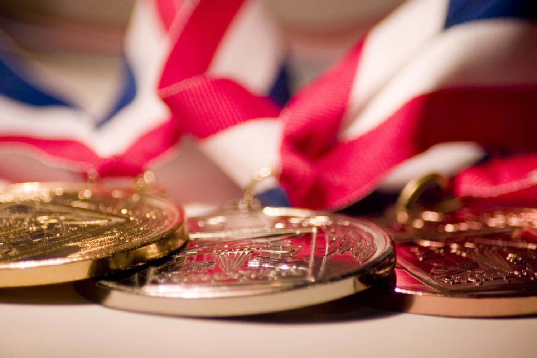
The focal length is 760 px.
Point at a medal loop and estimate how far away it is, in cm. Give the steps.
Position in the image: (426, 194)
Endpoints: (395, 204), (447, 190)
Span in pixels = sqrt((447 - 395)**2 + (204 - 190)**2) = 54 px
Physical span ~ 1.1 cm
Distance from the camera = focal length * physical span / span in pixels = 760 * 1.1 / 54 = 15.5 cm
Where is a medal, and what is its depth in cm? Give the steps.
Position in the image: (255, 265)
Endpoints: (81, 291), (391, 242)
Span in pixels = sqrt((391 - 81)**2 + (291 - 242)**2) = 314 px
Physical span ~ 4.8 cm
Distance from the camera = focal length * physical span / span in pixels = 760 * 4.8 / 314 = 11.6 cm
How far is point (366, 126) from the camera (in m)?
0.164
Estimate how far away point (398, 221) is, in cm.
15.2
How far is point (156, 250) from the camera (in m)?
0.119
